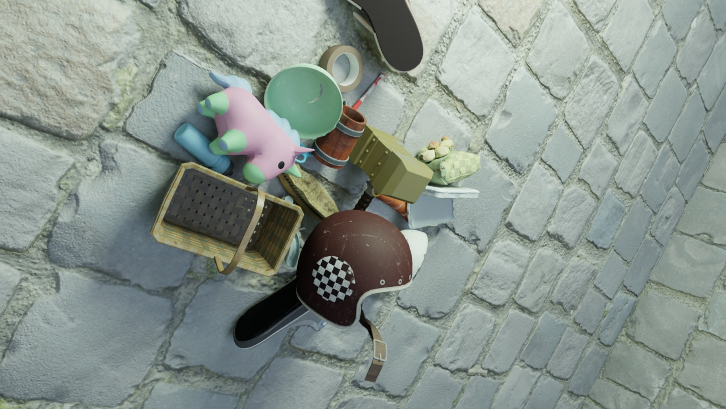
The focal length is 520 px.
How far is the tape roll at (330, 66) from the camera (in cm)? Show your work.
Opposite edges: (327, 48), (358, 84)
Physical size across the view ≈ 9.9 cm
Size in the image = √((358 − 327)² + (84 − 48)²) = 48 px
Distance = focal length × physical size / size in the image = 520 × 9.9 / 48 = 107.2 cm
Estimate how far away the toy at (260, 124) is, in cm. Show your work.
Opposite edges: (214, 92), (299, 176)
Physical size across the view ≈ 21.9 cm
Size in the image = √((299 − 214)² + (176 − 92)²) = 120 px
Distance = focal length × physical size / size in the image = 520 × 21.9 / 120 = 94.9 cm
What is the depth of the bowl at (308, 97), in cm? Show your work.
Opposite edges: (276, 74), (335, 126)
Physical size across the view ≈ 15.4 cm
Size in the image = √((335 − 276)² + (126 − 74)²) = 79 px
Distance = focal length × physical size / size in the image = 520 × 15.4 / 79 = 101.4 cm
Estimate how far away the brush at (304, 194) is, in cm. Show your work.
Opposite edges: (294, 165), (330, 215)
Physical size across the view ≈ 13.2 cm
Size in the image = √((330 − 294)² + (215 − 165)²) = 62 px
Distance = focal length × physical size / size in the image = 520 × 13.2 / 62 = 110.7 cm
